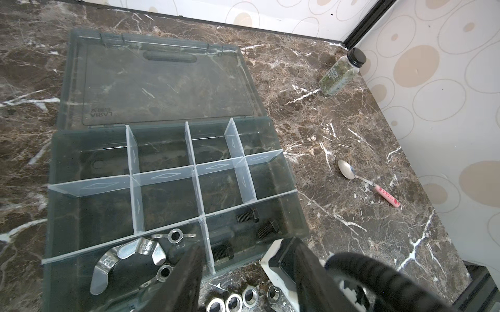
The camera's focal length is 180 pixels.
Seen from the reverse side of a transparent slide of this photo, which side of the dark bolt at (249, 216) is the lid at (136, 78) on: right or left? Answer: right
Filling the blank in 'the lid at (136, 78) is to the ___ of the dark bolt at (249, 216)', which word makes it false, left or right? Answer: right
